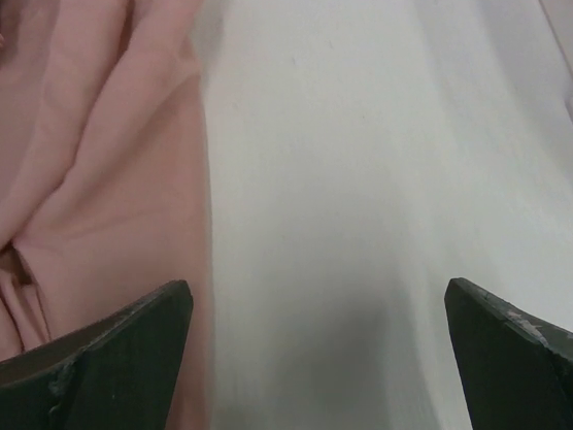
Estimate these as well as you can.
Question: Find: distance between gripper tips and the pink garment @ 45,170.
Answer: 4.1 inches

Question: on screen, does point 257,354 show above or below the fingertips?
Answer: below

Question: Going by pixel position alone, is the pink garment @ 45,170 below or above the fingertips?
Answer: above

